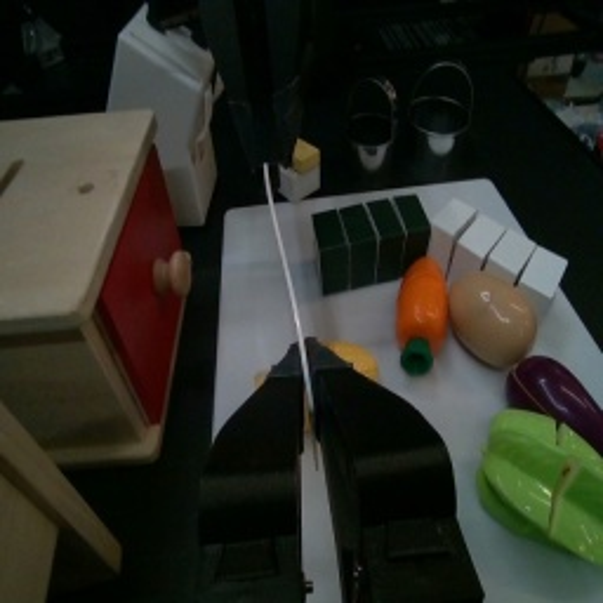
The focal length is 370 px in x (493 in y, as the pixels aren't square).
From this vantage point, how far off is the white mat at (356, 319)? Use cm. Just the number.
27.7
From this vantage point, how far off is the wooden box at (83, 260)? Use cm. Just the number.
19.1
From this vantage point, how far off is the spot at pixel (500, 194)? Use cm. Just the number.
33.9
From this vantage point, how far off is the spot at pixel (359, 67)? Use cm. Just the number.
51.0
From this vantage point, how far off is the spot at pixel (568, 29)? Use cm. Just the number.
50.1
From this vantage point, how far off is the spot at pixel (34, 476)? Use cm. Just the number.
14.7
